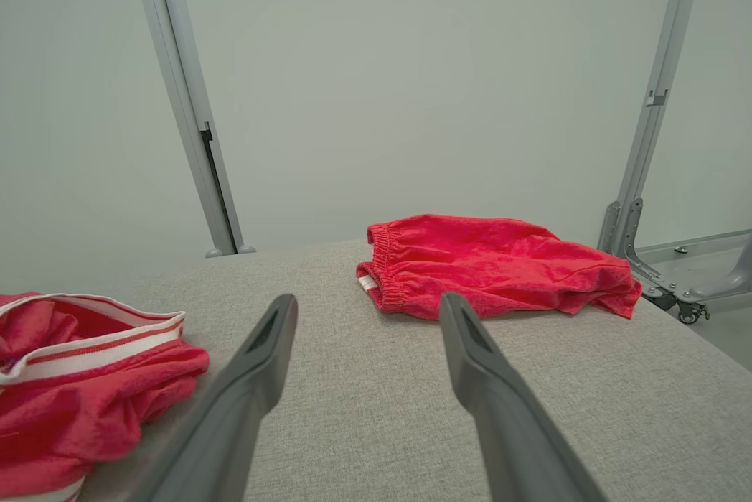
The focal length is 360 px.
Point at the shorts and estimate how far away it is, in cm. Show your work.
Pixel: (499, 265)
Edge pixels: (357, 267), (628, 267)
Apparent size = 628 - 357 = 271 px
Actual size ≈ 24.1 cm
Depth = focal length × actual size / apparent size = 360 × 24.1 / 271 = 32.0 cm
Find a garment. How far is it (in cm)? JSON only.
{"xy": [47, 373], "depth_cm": 17.7}
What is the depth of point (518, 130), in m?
0.789
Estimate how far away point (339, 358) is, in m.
0.272
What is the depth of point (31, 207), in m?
0.693
